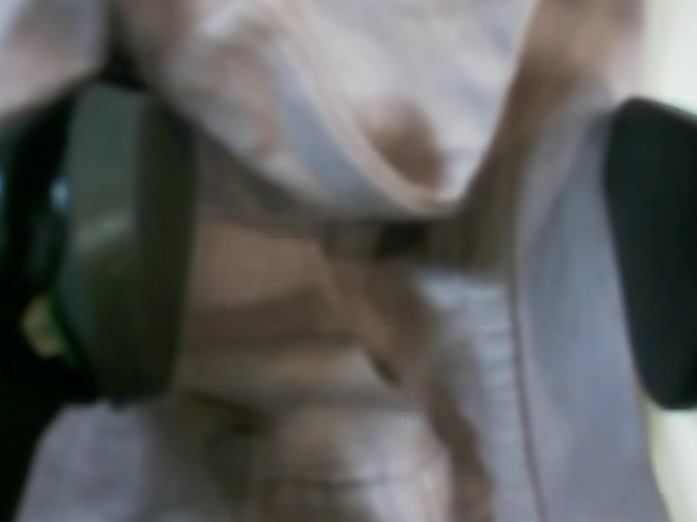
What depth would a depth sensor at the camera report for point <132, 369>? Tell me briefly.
I'd estimate 80 millimetres.
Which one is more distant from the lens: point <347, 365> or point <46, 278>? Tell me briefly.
Point <347, 365> is the farther one.
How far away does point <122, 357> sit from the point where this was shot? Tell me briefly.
That's 79 millimetres.
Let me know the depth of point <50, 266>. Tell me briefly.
Point <50, 266> sits about 77 millimetres away.
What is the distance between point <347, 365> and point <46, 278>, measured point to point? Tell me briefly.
About 43 millimetres apart.
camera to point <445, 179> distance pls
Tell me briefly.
Looks like 93 millimetres.
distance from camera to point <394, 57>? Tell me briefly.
About 92 millimetres.
